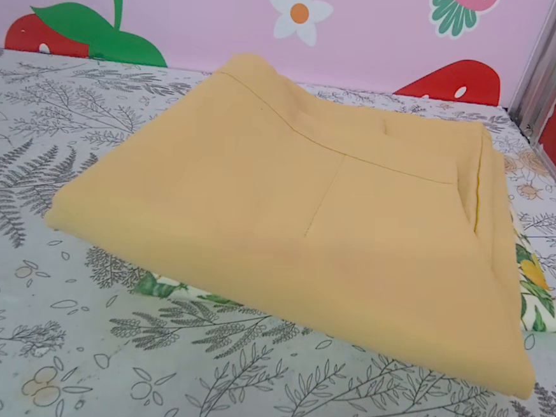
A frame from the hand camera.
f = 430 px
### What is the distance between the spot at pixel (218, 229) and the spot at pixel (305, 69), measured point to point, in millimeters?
303

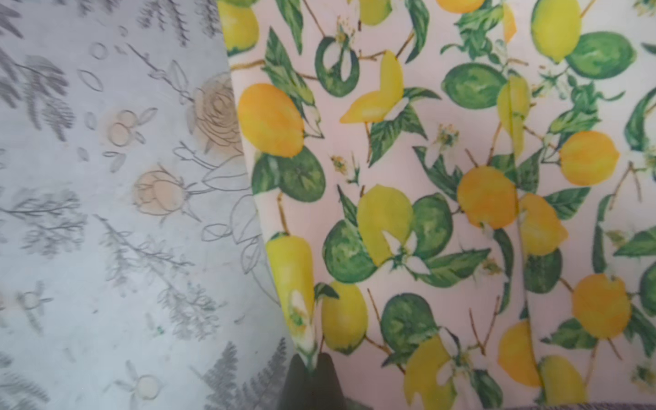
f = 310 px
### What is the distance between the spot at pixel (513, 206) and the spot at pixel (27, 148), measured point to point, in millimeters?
191

